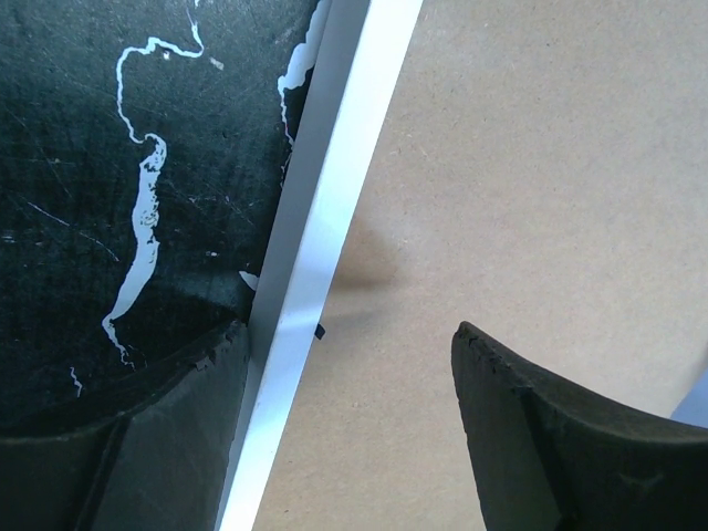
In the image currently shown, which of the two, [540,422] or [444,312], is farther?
[444,312]

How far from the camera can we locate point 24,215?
97 mm

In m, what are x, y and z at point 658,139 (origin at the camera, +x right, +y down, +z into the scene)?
(0.120, -0.049, 0.186)

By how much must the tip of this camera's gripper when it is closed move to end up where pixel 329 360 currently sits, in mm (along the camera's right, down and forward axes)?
(-7, 13, 15)

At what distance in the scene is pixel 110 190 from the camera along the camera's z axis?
105 millimetres

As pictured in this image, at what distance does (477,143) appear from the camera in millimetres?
152

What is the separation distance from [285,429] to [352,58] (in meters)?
0.125

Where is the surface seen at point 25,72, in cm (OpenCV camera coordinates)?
(-6.0, -3.5, 8.6)

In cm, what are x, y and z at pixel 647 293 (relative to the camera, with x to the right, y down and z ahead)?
(15.1, 1.5, 24.3)

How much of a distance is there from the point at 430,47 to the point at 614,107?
0.269ft

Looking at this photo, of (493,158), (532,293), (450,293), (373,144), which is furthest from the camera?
(532,293)

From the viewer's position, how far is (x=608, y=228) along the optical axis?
0.201 m

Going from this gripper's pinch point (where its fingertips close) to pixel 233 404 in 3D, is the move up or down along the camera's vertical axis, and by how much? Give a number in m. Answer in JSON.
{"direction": "down", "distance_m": 0.019}

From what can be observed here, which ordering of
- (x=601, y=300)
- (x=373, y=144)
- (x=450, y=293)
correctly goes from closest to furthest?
(x=373, y=144)
(x=450, y=293)
(x=601, y=300)

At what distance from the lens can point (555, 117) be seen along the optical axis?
0.160 m

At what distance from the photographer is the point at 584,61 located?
15.4 centimetres

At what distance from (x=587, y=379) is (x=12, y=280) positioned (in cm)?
26.3

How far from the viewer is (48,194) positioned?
9.8 cm

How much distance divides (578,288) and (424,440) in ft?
0.322

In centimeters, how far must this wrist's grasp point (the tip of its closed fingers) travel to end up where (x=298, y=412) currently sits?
4.3

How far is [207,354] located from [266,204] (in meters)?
0.044

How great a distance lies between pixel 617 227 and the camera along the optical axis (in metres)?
0.204

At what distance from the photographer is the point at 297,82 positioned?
12.0 cm

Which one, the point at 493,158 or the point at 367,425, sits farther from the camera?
the point at 367,425

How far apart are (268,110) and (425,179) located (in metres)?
0.054

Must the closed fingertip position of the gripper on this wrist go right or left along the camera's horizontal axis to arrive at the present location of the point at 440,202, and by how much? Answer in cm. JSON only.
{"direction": "right", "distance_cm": 3.0}

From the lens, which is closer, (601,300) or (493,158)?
(493,158)
